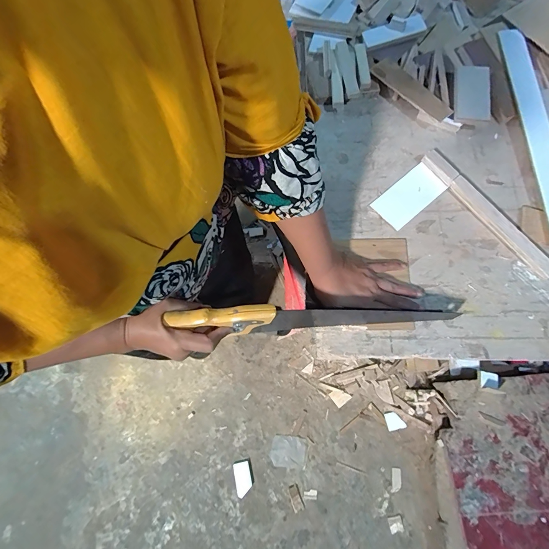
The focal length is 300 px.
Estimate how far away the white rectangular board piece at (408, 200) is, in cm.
52.6
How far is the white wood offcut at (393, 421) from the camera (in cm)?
105.2
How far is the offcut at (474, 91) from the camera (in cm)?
55.0
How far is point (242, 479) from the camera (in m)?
1.022
